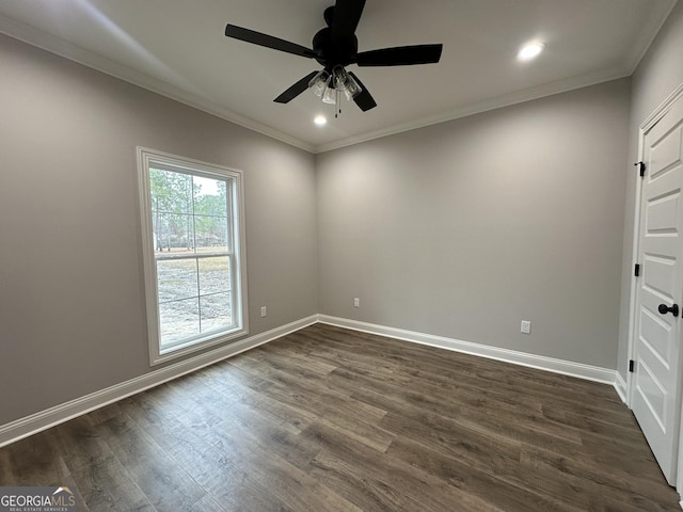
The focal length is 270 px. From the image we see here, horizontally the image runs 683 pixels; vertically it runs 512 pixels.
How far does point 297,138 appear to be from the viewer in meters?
3.88

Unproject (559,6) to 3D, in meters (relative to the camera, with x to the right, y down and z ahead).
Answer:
(1.35, -1.54, 1.69)

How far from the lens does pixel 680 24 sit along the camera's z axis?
1527 mm

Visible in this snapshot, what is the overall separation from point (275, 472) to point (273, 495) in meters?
0.15

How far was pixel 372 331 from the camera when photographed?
3873 mm

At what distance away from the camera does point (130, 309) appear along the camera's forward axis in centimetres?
240

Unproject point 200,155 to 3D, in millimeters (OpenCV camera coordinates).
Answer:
(-1467, -1046, 2830)

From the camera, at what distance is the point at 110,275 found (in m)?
2.27

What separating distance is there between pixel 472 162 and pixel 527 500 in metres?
2.85

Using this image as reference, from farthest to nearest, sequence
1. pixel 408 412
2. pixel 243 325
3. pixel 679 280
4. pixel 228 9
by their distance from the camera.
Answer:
pixel 243 325 > pixel 408 412 > pixel 228 9 > pixel 679 280

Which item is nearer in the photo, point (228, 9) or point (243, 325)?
point (228, 9)

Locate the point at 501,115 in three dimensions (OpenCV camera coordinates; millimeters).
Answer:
(1658, -1458, 2836)

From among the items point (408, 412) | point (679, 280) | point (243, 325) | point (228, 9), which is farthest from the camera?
point (243, 325)

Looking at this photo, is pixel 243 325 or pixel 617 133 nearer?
pixel 617 133

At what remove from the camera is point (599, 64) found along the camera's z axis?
2252 millimetres

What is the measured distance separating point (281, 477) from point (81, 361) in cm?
185

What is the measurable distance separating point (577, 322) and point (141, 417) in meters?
3.83

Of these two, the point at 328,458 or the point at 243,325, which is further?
the point at 243,325

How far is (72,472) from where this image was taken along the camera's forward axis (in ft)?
5.21

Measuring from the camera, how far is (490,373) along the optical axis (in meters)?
2.68

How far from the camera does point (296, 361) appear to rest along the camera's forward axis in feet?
9.91

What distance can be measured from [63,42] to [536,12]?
3.25m

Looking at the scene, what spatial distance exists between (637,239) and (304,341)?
3353 millimetres
